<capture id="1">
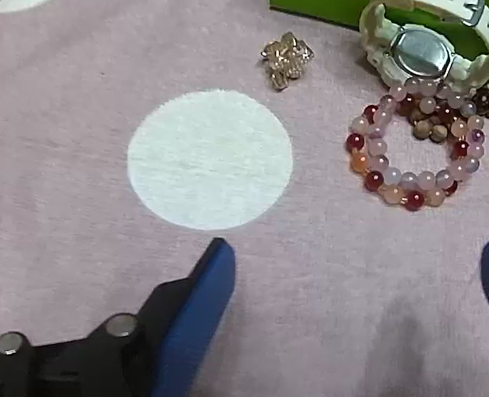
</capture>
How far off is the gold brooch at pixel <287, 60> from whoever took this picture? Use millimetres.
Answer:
187
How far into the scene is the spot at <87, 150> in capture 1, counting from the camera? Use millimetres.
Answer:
180
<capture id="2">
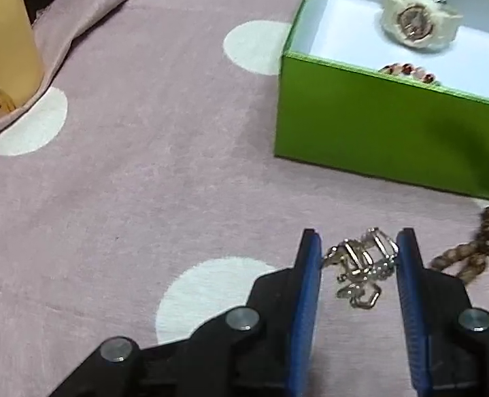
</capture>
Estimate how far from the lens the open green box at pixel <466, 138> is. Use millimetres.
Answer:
187
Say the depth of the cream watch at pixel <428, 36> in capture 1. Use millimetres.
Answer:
186
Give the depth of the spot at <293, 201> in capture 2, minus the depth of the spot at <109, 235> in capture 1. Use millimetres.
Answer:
61
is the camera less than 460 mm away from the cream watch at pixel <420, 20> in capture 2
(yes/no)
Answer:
Yes
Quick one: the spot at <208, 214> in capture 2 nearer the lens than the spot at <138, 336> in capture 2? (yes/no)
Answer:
No
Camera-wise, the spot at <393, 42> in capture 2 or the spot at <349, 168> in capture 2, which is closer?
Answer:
spot at <349, 168> in capture 2
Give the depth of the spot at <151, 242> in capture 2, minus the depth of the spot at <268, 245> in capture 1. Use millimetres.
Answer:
49
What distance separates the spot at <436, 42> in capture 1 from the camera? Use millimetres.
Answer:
185
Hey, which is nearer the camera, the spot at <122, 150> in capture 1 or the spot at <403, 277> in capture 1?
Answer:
spot at <403, 277> in capture 1
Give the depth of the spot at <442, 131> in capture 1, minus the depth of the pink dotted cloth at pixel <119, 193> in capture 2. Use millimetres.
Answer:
-50
